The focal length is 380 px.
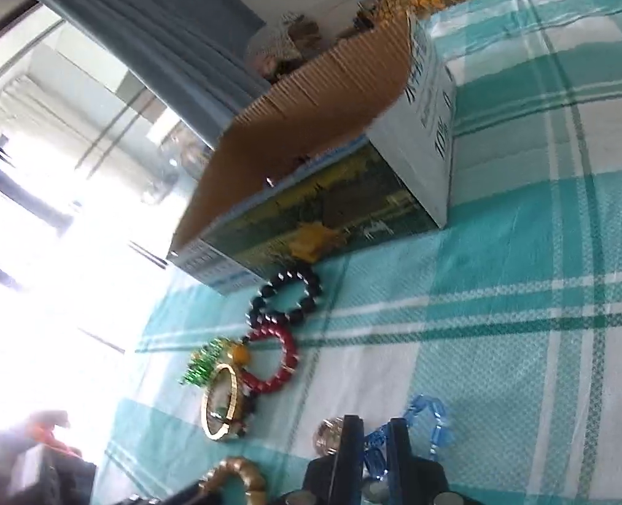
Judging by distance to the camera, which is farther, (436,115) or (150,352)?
(150,352)

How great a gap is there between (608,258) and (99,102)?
11.382 ft

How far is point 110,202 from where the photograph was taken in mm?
2937

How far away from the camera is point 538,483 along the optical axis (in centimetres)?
10.9

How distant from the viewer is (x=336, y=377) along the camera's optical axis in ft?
0.742

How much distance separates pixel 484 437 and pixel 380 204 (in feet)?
0.489

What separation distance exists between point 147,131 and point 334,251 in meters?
3.058

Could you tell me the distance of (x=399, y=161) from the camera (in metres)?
0.208

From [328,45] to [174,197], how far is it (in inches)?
66.72

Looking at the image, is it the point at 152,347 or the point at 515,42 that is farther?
the point at 152,347

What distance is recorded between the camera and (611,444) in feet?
0.317

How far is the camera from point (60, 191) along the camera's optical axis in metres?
2.668

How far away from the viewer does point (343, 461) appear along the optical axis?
8.4 centimetres

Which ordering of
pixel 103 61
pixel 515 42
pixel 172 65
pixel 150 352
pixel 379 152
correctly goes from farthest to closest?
pixel 103 61
pixel 172 65
pixel 150 352
pixel 515 42
pixel 379 152

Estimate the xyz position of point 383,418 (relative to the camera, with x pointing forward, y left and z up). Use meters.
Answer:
(0.184, -0.037, -0.088)

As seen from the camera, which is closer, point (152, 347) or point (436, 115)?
point (436, 115)

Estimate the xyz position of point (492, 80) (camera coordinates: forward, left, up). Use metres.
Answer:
(0.299, -0.158, 0.170)

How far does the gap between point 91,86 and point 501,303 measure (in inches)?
133.74

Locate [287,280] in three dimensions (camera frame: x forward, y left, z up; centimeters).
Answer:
(32.7, 2.0, -2.4)

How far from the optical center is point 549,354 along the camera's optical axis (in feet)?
0.458

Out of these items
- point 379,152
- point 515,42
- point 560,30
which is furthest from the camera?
point 515,42

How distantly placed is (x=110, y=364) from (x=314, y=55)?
283.6cm

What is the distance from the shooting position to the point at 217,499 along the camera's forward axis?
23.2cm
